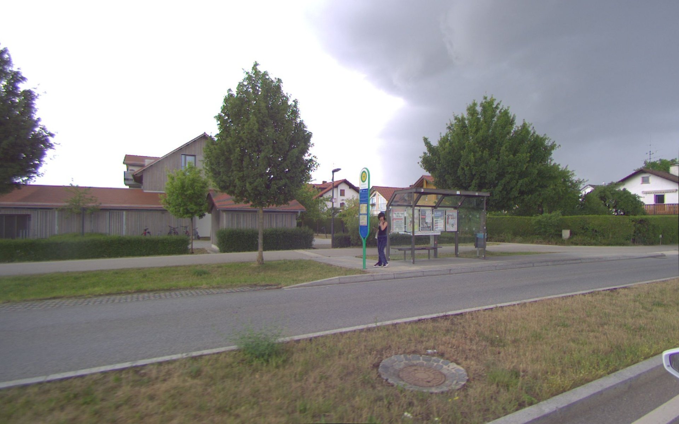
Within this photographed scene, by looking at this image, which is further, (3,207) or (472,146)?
(3,207)

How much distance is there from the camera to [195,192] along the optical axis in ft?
66.2

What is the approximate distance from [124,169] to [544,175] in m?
39.4

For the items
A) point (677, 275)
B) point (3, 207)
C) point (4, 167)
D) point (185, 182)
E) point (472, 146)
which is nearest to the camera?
point (4, 167)

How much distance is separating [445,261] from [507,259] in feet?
9.00

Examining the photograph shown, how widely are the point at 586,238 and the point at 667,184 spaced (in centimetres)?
3035

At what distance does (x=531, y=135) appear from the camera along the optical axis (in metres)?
15.1

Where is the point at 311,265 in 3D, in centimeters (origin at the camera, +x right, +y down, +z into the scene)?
(-104, 166, 1192)

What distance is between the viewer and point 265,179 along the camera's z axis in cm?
1113

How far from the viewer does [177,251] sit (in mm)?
16163

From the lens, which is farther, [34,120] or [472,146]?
[472,146]

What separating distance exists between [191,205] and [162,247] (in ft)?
13.0

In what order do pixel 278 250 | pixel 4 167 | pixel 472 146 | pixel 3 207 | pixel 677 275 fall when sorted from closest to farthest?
pixel 4 167 → pixel 677 275 → pixel 472 146 → pixel 278 250 → pixel 3 207

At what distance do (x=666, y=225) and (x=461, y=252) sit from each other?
816 inches

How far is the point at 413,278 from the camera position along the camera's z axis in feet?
29.8

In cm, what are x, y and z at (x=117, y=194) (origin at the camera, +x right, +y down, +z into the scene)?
(-1946, -168, 3016)

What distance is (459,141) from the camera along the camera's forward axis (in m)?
15.4

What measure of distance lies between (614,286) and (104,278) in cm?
1283

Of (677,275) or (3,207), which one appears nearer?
(677,275)

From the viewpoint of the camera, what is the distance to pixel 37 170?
30.8 ft

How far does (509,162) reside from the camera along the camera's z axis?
14347 millimetres

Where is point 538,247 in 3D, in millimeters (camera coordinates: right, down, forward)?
(10579, 1713, 18753)

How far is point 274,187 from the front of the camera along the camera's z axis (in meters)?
11.2
